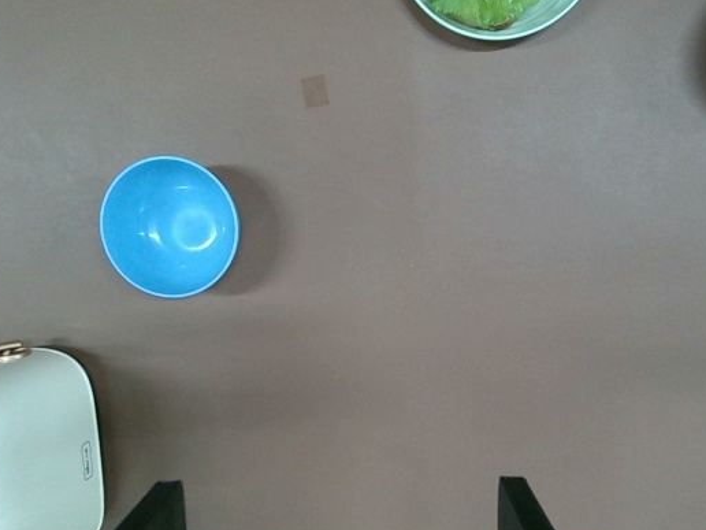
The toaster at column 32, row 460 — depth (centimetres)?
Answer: Somewhere near 48.5 cm.
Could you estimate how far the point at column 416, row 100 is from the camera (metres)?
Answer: It's roughly 0.535 m from the lens.
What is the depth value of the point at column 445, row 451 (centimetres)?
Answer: Depth: 56.9 cm.
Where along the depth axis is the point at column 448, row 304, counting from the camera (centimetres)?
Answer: Roughly 55.3 cm.
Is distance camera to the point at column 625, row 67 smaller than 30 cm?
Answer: no
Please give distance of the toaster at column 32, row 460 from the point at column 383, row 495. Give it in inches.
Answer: Around 13.7 in.
